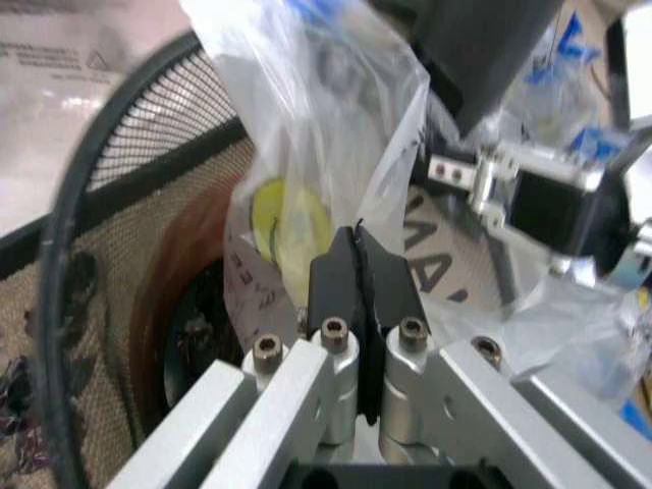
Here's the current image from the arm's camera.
(1) What's the depth of pixel [605, 430] in this frame? Report lengths in mm.
Solution: 63 mm.
(2) Would pixel [351, 352] be more than 200 mm from the camera in this shot?
Solution: No.
(3) Of pixel [510, 165] and pixel [378, 375], which one is farther from the camera?
Solution: Pixel [510, 165].
